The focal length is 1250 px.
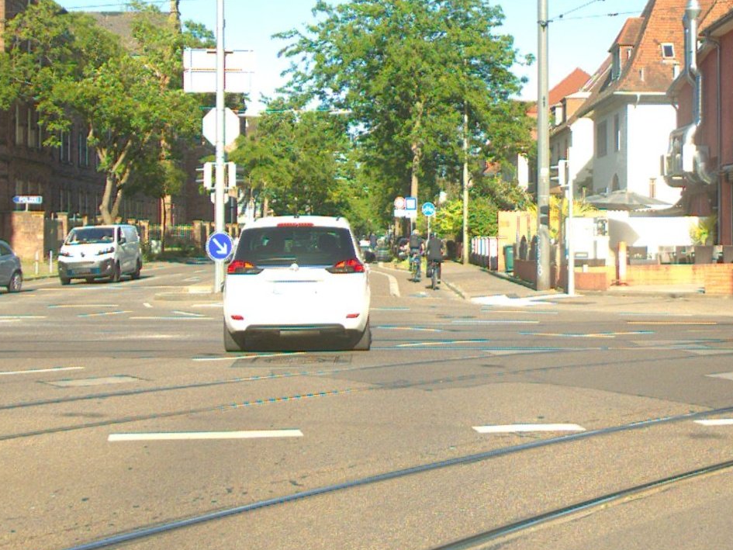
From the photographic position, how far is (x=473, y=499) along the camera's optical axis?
7.23m

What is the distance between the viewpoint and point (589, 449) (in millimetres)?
8856

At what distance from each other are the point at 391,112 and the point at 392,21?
4.76 m

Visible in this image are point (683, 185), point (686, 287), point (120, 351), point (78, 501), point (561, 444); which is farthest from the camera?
point (683, 185)

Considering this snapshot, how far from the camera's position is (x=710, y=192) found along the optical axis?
130ft

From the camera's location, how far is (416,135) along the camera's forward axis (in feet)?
218

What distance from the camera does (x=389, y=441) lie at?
30.0 feet

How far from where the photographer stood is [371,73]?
64851 mm

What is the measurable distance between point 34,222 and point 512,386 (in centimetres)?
5786

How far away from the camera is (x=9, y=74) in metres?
63.1

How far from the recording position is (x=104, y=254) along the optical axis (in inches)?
1649

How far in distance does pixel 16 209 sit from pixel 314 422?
205 feet

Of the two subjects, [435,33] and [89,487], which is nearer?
[89,487]

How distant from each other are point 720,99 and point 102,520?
3459cm

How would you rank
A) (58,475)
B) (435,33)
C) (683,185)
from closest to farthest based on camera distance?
(58,475) < (683,185) < (435,33)

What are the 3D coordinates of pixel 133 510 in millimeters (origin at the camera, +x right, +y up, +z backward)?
(-1284, -1235, -7086)

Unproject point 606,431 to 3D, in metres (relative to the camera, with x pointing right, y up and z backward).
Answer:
(1.91, -1.19, -9.95)

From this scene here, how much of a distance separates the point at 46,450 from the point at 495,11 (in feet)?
190

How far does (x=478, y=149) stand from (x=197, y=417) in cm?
5642

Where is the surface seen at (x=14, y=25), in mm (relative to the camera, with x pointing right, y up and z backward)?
(-18130, 12331, -65524)

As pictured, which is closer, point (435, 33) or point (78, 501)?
point (78, 501)

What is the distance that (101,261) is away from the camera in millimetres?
42002

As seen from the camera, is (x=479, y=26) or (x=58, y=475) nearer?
(x=58, y=475)
